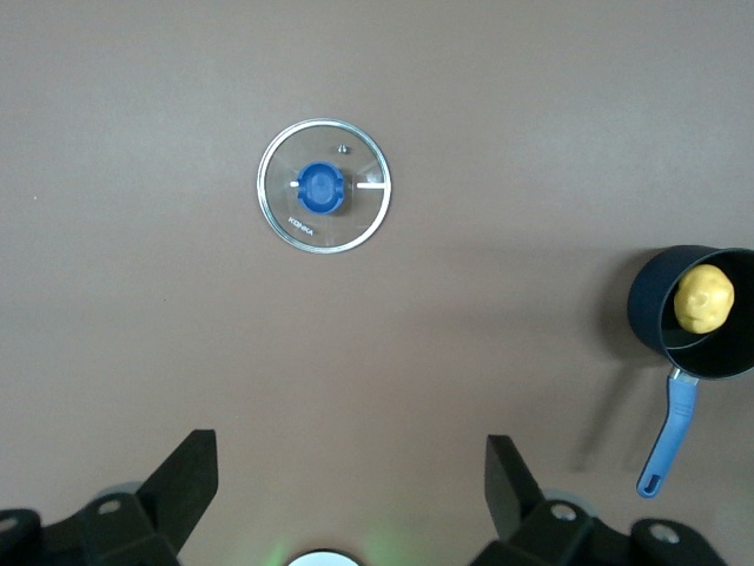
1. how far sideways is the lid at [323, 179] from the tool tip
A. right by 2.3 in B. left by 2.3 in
B
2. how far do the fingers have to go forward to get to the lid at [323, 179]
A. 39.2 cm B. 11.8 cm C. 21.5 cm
A
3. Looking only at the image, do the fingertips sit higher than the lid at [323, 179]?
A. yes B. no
B
